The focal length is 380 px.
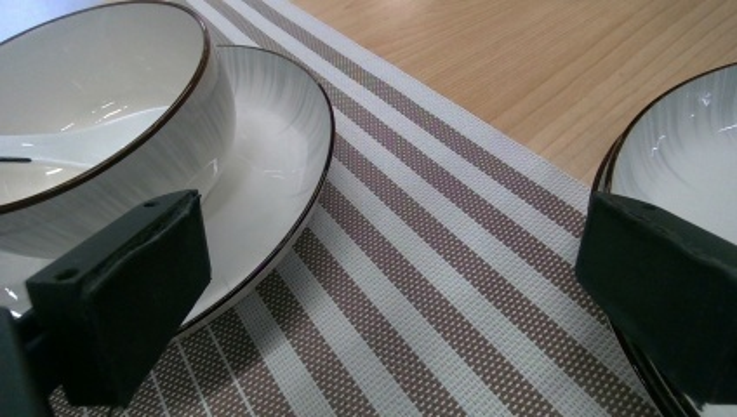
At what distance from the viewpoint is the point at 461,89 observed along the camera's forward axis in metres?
0.212

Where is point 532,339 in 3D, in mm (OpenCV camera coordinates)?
(58, 46, 132)

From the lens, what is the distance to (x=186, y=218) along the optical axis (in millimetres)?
81

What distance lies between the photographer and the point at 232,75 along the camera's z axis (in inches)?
8.55

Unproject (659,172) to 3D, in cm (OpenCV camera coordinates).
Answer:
(10.8, -1.3, 13.8)

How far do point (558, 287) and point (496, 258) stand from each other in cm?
2.5

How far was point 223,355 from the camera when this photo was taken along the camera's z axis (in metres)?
0.144

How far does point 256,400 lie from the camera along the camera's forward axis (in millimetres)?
134

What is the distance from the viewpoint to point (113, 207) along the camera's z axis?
11.5 centimetres

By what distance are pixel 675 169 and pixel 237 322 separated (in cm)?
17.9

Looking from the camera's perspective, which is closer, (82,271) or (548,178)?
(82,271)

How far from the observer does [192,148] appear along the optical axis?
12.8 cm

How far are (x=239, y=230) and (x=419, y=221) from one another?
84mm

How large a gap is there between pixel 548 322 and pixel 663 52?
0.176 metres

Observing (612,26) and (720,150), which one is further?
(612,26)

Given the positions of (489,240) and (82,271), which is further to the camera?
(489,240)

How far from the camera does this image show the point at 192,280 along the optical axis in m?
0.083

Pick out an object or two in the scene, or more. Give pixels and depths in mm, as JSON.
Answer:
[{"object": "small plate", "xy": [277, 164], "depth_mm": 191}, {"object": "large plate", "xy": [685, 148], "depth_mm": 142}, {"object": "striped placemat", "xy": [418, 261], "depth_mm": 155}, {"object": "bowl", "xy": [94, 96], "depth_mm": 179}]
